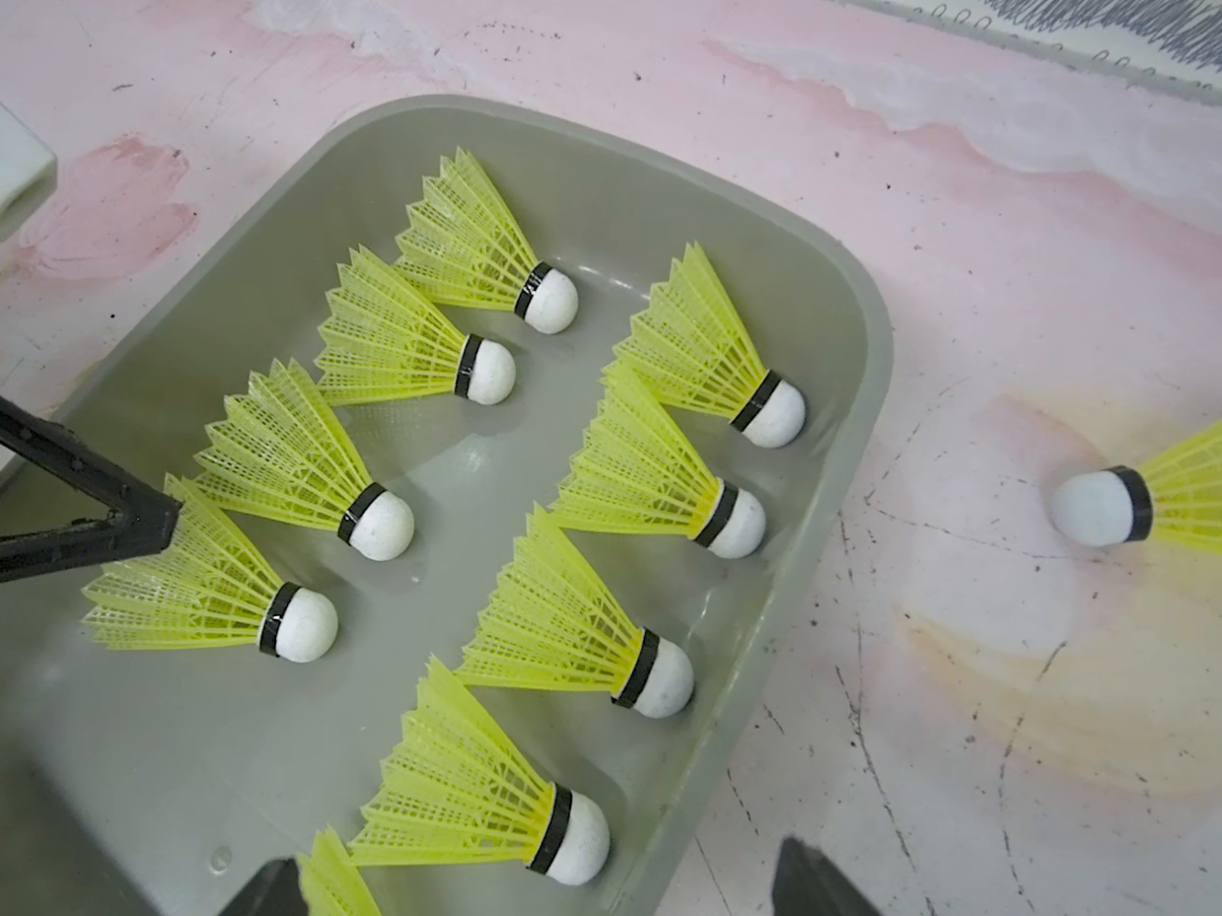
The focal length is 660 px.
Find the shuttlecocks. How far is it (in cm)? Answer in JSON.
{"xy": [549, 622], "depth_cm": 21.2}
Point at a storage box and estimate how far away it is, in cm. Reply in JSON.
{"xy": [88, 755], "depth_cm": 25.9}
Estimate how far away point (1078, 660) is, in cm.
23.6
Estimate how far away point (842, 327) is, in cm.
24.0
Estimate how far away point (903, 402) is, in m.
0.283
